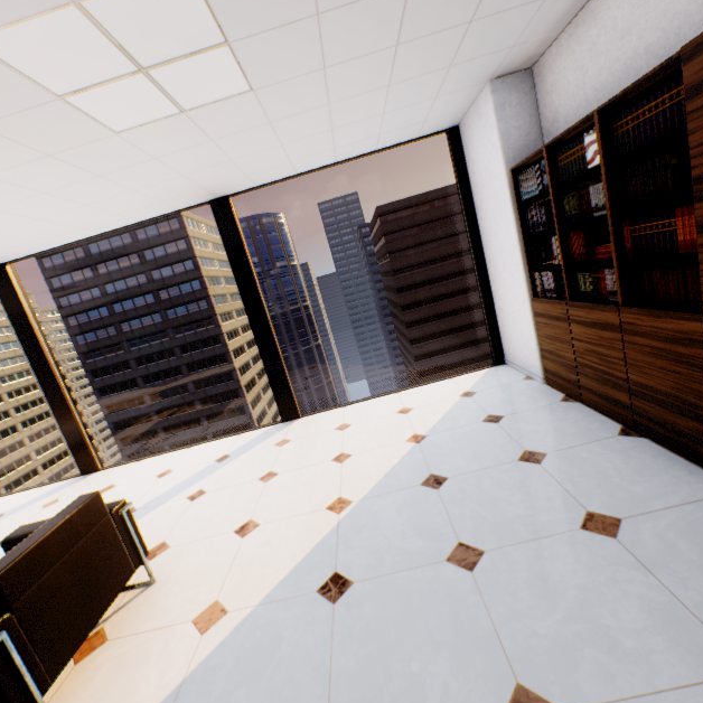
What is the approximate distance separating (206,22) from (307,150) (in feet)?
6.62

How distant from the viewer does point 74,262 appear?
61.1 metres

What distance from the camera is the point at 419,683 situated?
1448 mm

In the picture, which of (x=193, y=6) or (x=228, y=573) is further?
(x=228, y=573)

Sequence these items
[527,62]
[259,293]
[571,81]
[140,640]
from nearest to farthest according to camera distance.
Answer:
[140,640], [571,81], [527,62], [259,293]

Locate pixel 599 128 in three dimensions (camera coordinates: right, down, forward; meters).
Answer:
(1.53, -1.37, 2.21)

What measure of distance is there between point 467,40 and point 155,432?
7686 centimetres

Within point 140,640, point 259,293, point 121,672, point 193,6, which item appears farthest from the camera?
point 259,293

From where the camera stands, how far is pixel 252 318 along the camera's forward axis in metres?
4.67

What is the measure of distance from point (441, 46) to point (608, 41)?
1.11 meters

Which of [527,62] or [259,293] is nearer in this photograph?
[527,62]

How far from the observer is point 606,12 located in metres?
2.40

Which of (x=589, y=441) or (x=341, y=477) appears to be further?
(x=341, y=477)

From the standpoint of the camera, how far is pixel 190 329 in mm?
63439

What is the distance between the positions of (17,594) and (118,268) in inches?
2862

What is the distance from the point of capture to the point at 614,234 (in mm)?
2337

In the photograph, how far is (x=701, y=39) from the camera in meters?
1.53

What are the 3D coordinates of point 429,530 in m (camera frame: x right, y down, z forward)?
(0.49, 1.12, 2.25)

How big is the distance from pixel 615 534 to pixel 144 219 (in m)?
5.36

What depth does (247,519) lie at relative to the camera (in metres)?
2.90

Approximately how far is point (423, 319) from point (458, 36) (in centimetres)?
5991

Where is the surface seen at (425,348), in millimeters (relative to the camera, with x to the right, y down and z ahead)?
(12895, -432, 62169)

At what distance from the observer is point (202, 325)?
208ft
